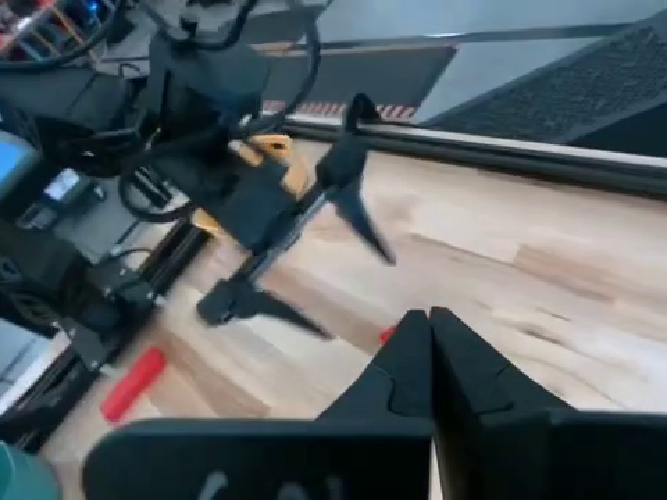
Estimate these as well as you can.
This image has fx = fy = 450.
> Depth to the surface at (313, 461), please. [cm]
approximately 3.5 centimetres
> Depth reading at the surface at (418, 52), in cm?
approximately 232.4 centimetres
> depth from camera for the surface at (331, 71)
[cm]
approximately 272.7 centimetres
> Between the surface at (6, 90) and the surface at (488, 59), which is at greater depth?
the surface at (488, 59)
> Is the surface at (171, 350) more than 95 centimetres from where the picture was taken?
no
> Please tell me the depth of the surface at (60, 377) as seen from the camera. [cm]
approximately 64.2 centimetres
> Roughly how far is the surface at (331, 71) from the surface at (418, 52) in the actual scene, in cm?
approximately 61.0 centimetres
